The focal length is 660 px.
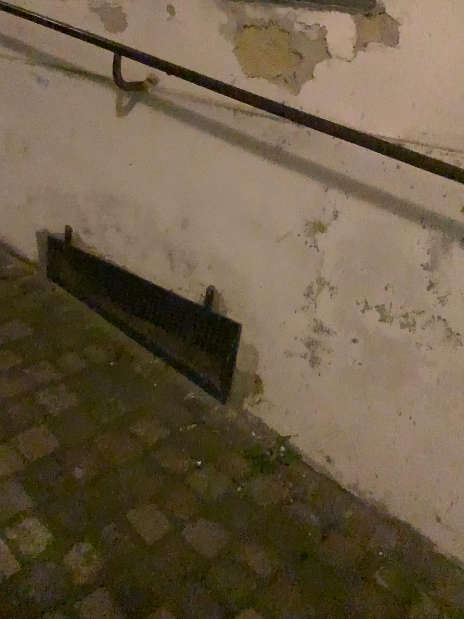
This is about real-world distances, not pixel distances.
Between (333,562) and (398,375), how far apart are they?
0.42m

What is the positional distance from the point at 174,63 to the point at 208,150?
9.1 inches

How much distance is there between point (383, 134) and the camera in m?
1.33

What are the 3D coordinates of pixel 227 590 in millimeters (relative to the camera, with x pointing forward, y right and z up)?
(1309, -10, -546)

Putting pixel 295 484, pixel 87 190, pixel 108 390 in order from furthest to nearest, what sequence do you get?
pixel 87 190
pixel 108 390
pixel 295 484

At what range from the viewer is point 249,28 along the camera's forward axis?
145 cm

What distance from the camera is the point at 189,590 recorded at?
1.29m

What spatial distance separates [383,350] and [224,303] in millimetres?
440

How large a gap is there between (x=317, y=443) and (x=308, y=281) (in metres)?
0.42

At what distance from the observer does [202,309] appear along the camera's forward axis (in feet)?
5.86

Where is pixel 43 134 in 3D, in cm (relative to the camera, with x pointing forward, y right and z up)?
(197, -57, 53)

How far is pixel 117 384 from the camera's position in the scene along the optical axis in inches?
69.7

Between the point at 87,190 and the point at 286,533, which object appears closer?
the point at 286,533

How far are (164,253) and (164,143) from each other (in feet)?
0.96

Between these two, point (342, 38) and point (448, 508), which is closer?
point (342, 38)

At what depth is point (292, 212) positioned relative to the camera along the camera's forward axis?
4.90 ft

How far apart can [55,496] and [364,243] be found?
0.84 m

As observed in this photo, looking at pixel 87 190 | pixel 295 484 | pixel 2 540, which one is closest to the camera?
pixel 2 540

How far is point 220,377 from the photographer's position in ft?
6.29

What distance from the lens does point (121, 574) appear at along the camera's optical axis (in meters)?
1.29

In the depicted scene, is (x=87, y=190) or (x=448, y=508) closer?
(x=448, y=508)

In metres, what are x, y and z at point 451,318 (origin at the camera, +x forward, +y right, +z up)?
(1.33, 0.44, -0.02)

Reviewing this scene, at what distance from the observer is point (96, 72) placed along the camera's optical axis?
1763 mm
